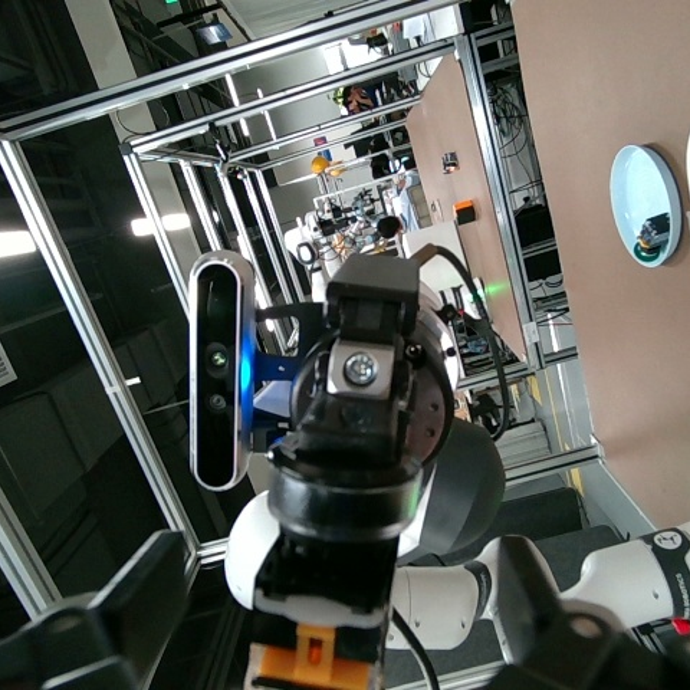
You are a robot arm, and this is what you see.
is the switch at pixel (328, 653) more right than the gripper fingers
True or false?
False.
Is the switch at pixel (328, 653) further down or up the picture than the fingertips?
The switch at pixel (328, 653) is further down in the picture.
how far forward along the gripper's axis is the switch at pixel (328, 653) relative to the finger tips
76 millimetres from the fingertips.
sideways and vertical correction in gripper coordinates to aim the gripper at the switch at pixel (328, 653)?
It's 13 millimetres to the left and 88 millimetres down in the gripper's frame.
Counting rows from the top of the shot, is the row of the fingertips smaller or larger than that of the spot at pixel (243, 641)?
The row number is smaller for the fingertips.
